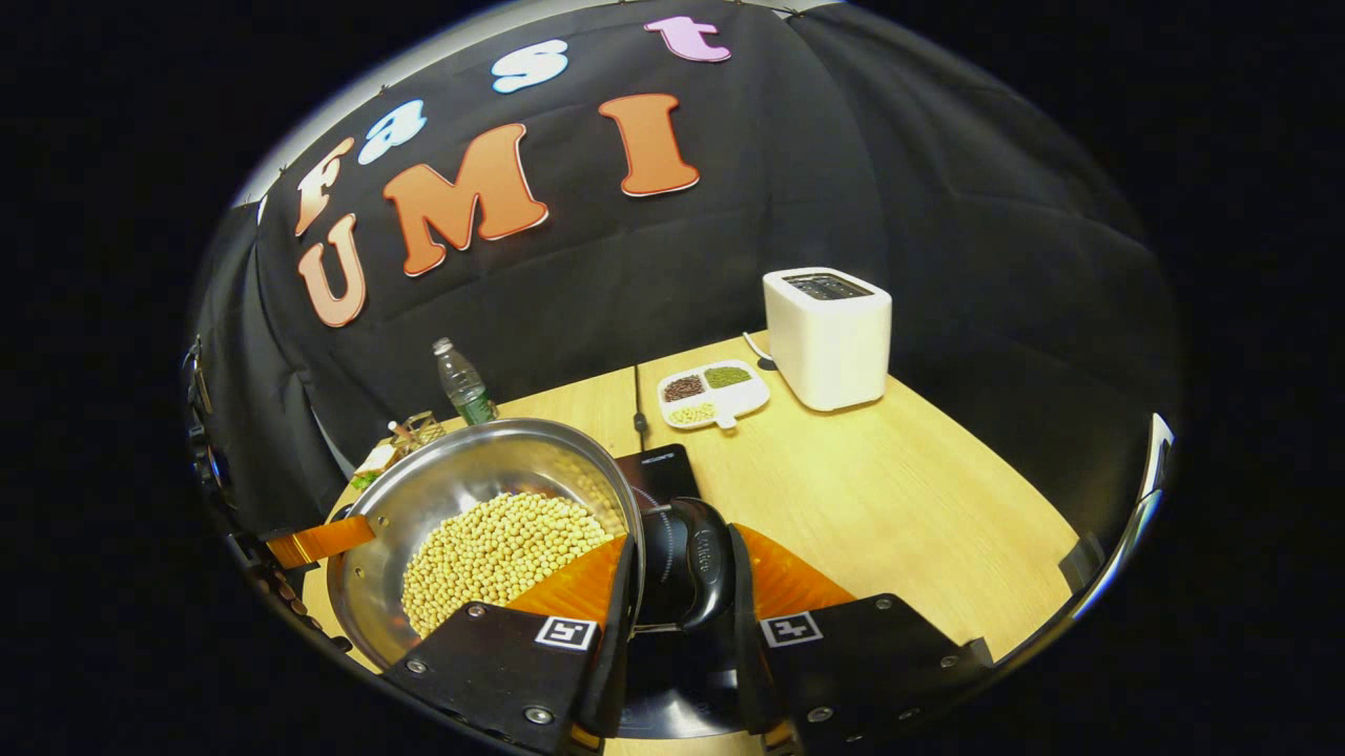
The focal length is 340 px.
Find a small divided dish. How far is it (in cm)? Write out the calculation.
Location: (702, 405)
Endpoints: (661, 410), (765, 384)
Span in pixels = sqrt((765 - 661)^2 + (410 - 384)^2) = 107 px
True span: about 15.0 cm
Distance = focal length * true span / span in pixels = 340 * 15.0 / 107 = 47.7 cm
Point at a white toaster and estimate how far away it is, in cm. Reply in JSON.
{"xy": [828, 311], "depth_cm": 30.0}
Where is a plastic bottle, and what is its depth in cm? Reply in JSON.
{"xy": [459, 379], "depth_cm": 42.6}
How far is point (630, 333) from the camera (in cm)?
68.4
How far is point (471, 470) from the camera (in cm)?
23.5
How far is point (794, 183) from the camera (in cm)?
55.1
